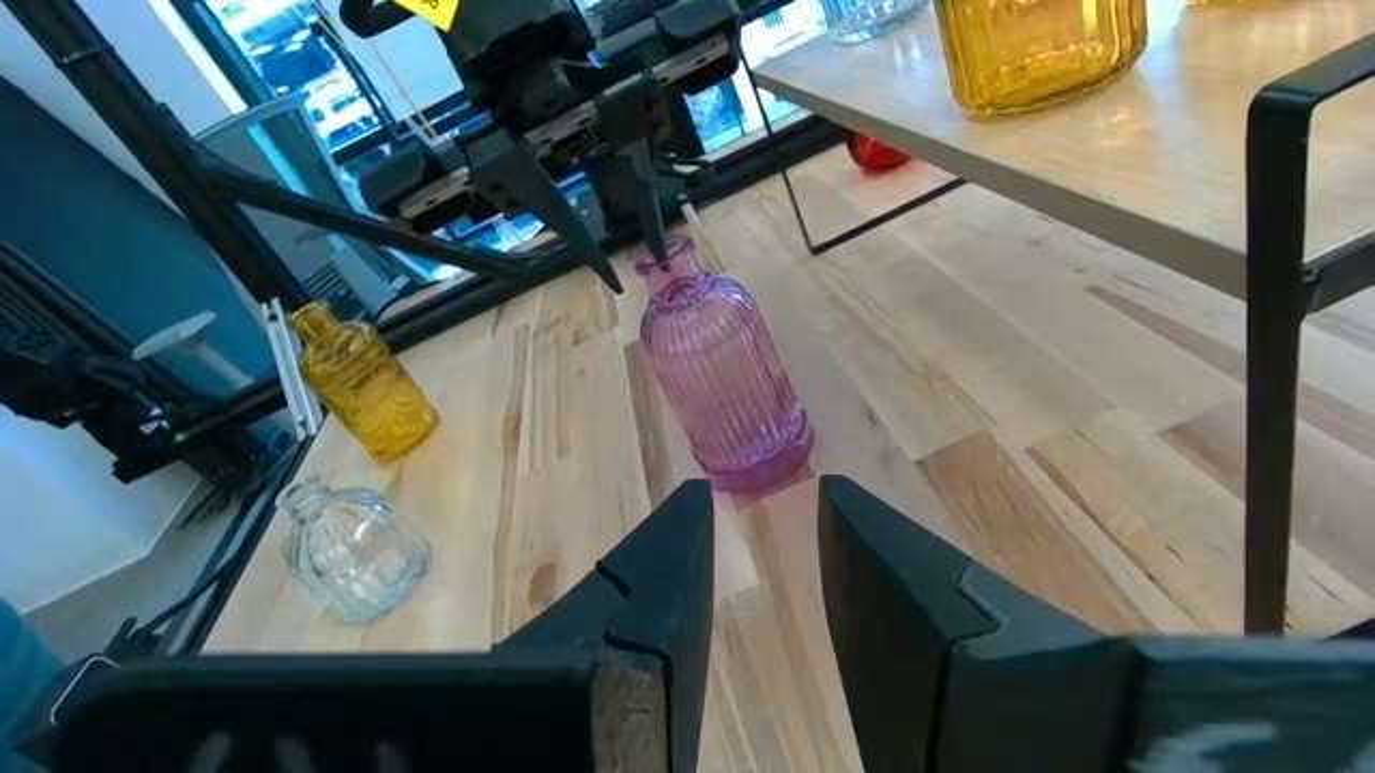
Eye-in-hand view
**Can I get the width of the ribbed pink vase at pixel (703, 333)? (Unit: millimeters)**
53 millimeters

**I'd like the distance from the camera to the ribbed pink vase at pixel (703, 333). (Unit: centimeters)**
30.6 centimeters

